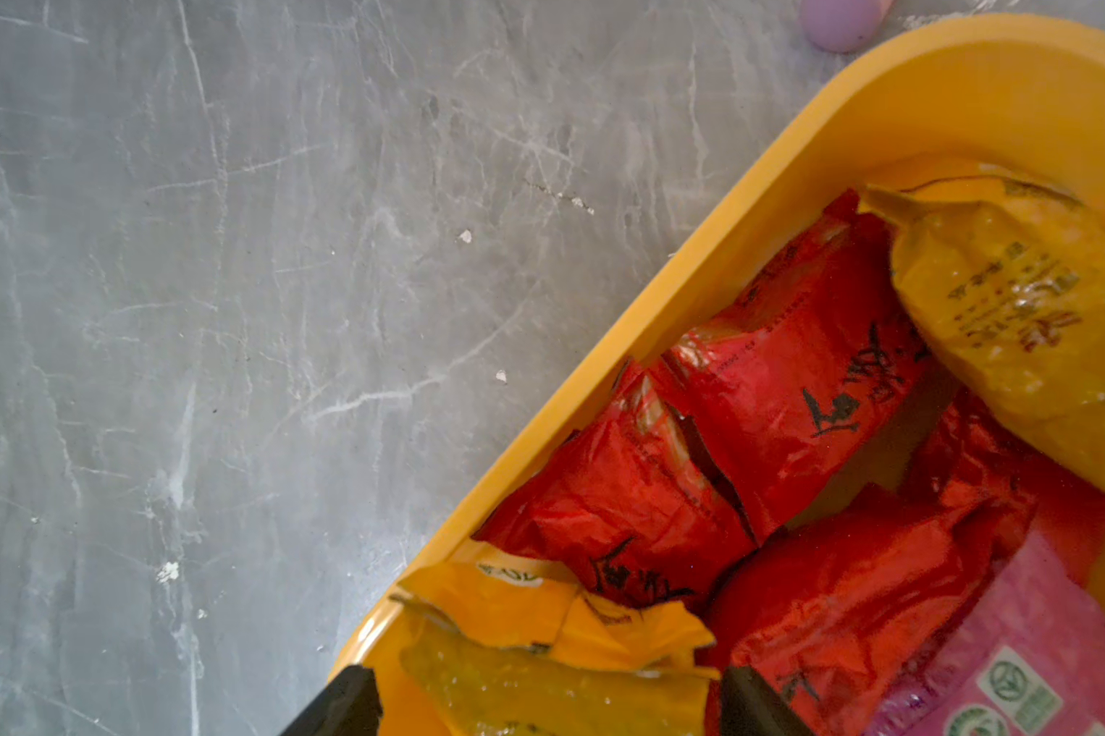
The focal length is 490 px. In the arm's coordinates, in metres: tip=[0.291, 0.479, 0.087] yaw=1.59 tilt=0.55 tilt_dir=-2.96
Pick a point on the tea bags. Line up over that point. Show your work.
Tea bags: pixel (769, 399)
Spot straight below the gripper: (539, 692)
Offset right in the image ≈ 0.056 m
Offset up in the image ≈ 0.057 m
Image right, in the arm's axes = (cos(yaw), sin(yaw)) = (cos(1.59), sin(1.59)) = (-0.019, 1.000)
Image up, in the arm's axes = (-sin(yaw), cos(yaw)) = (-1.000, -0.019)
Move = offset right · image right + offset up · image up = 0.056 · (-0.019, 1.000) + 0.057 · (-1.000, -0.019) = (-0.058, 0.055) m
Target = tip + move = (0.291, 0.479) + (-0.058, 0.055) = (0.233, 0.534) m
Length of the move = √((-0.058)² + 0.055²) = 0.080 m
Lined up before the move (within 0.02 m)? 0.080 ≥ 0.02, so no
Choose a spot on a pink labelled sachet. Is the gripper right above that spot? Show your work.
Pink labelled sachet: pixel (1034, 700)
Spot straight below the gripper: (539, 692)
Offset right in the image ≈ 0.110 m
Offset up in the image ≈ -0.008 m
Image right, in the arm's axes = (cos(yaw), sin(yaw)) = (cos(1.59), sin(1.59)) = (-0.019, 1.000)
Image up, in the arm's axes = (-sin(yaw), cos(yaw)) = (-1.000, -0.019)
Move = offset right · image right + offset up · image up = 0.110 · (-0.019, 1.000) + (-0.008) · (-1.000, -0.019) = (0.006, 0.110) m
Target = tip + move = (0.291, 0.479) + (0.006, 0.110) = (0.297, 0.589) m
Length of the move = √(0.006² + 0.110²) = 0.110 m
Lined up (within 0.02 m)? 0.110 ≥ 0.02, so no
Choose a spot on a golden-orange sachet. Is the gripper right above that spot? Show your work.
Golden-orange sachet: pixel (1050, 340)
Spot straight below the gripper: (539, 692)
Offset right in the image ≈ 0.105 m
Offset up in the image ≈ 0.066 m
Image right, in the arm's axes = (cos(yaw), sin(yaw)) = (cos(1.59), sin(1.59)) = (-0.019, 1.000)
Image up, in the arm's axes = (-sin(yaw), cos(yaw)) = (-1.000, -0.019)
Move = offset right · image right + offset up · image up = 0.105 · (-0.019, 1.000) + 0.066 · (-1.000, -0.019) = (-0.068, 0.104) m
Target = tip + move = (0.291, 0.479) + (-0.068, 0.104) = (0.223, 0.583) m
Length of the move = √((-0.068)² + 0.104²) = 0.124 m
Lined up (within 0.02 m)? 0.124 ≥ 0.02, so no
